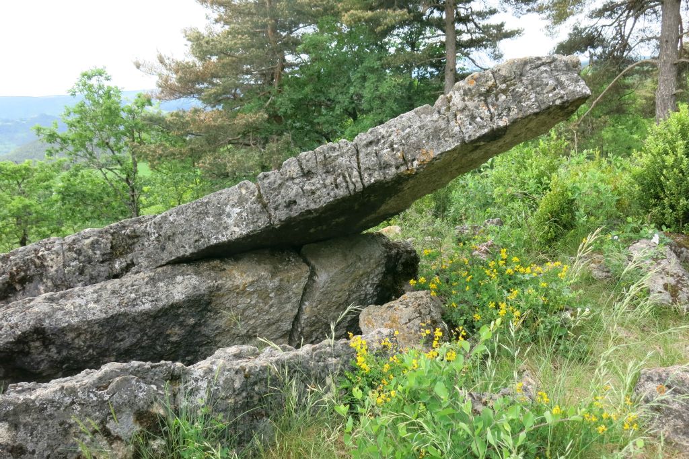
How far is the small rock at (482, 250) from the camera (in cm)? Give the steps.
Edges: (491, 239), (483, 259)
Physical size: about 28.2 cm
Size in the image = sqrt((491 - 483)^2 + (259 - 239)^2) = 22 px
Focal length: about 450 px
Depth = focal length * physical size / size in the image = 450 * 28.2 / 22 = 576.8 cm
